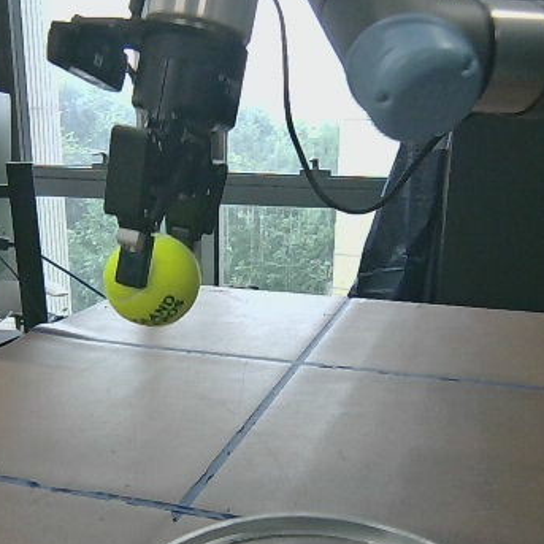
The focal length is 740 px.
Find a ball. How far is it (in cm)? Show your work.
Pixel: (143, 308)
Endpoints: (109, 298), (198, 267)
Apparent size = √((198 − 109)² + (298 − 267)²) = 94 px
Real size ≈ 6.6 cm
Depth = focal length × real size ÷ apparent size = 740 × 6.6 ÷ 94 = 52.0 cm
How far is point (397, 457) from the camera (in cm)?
69.5
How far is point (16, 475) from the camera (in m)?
0.66
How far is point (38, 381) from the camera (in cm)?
89.0
